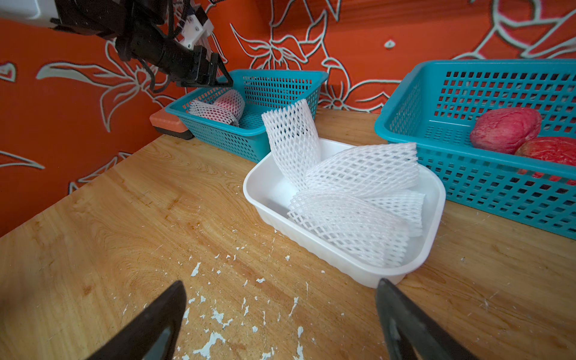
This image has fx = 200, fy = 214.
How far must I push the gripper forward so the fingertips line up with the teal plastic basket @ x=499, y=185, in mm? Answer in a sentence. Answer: The remaining forward travel before the fingers are even with the teal plastic basket @ x=499, y=185 is 139 mm.
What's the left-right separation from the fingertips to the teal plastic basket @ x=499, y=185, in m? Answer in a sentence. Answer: To line the gripper up with the teal plastic basket @ x=499, y=185, it needs to move 0.245 m right.
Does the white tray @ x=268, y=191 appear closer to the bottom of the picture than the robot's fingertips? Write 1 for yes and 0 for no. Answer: 0.
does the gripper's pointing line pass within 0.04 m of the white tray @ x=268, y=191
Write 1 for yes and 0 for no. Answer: 0
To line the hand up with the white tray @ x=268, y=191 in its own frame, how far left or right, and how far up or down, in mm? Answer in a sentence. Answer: Aligning the claw with the white tray @ x=268, y=191 in gripper coordinates takes 25 mm left and 96 mm down.
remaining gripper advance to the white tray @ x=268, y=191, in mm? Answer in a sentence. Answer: Measured along the approach axis, the fingertips are short of the white tray @ x=268, y=191 by 246 mm.
